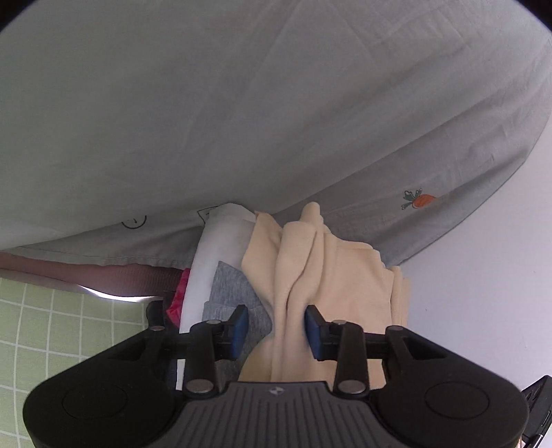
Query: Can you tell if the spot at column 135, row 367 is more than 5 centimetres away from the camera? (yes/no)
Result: Yes
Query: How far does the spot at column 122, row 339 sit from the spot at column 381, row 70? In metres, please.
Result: About 0.347 metres
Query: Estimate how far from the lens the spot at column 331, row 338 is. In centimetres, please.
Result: About 9.9 centimetres
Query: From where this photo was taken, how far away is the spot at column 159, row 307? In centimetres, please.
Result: About 26.4 centimetres
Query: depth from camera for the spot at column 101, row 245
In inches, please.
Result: About 8.4 inches
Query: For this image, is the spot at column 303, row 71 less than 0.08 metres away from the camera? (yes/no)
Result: No
